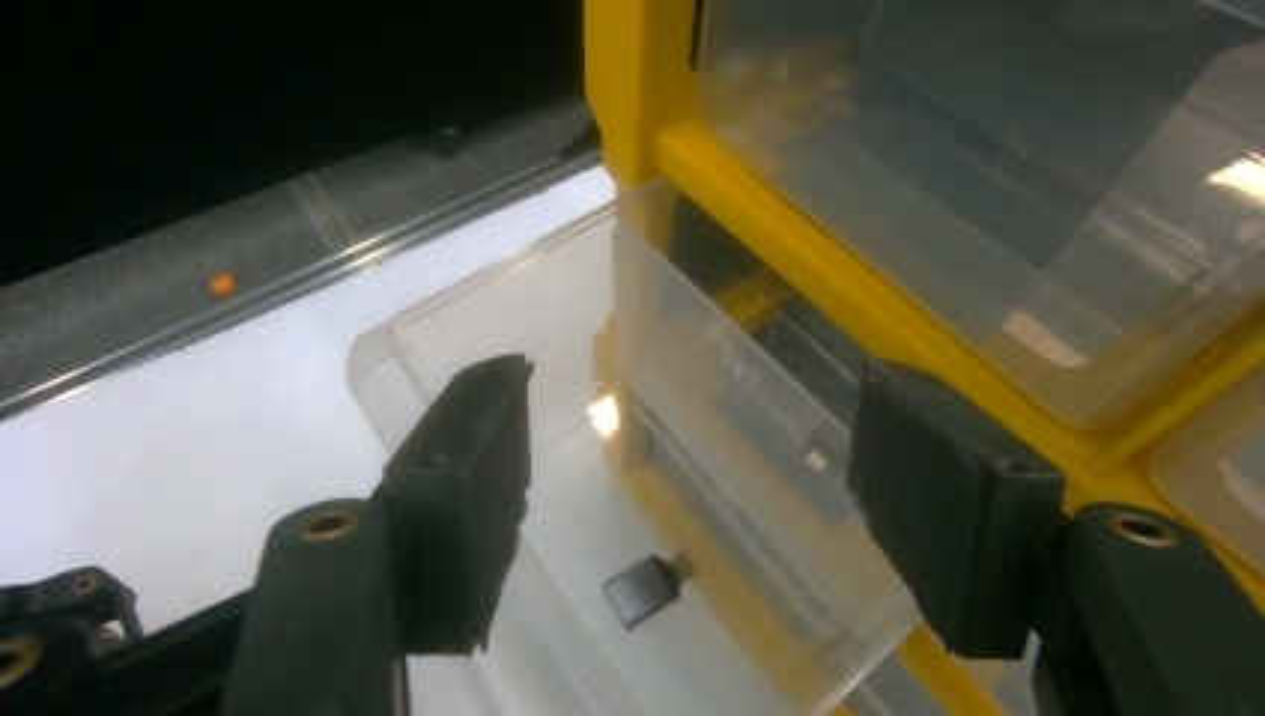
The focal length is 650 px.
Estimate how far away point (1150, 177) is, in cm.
9.0
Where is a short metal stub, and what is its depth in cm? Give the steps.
Position in the image: (642, 586)
Edge pixels: (615, 607), (688, 561)
Size in the image = √((688 − 615)² + (607 − 561)²) = 86 px
Actual size ≈ 2.5 cm
Depth = focal length × actual size ÷ size in the image = 650 × 2.5 ÷ 86 = 18.9 cm
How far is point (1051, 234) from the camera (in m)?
0.105
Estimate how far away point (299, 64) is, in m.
1.161
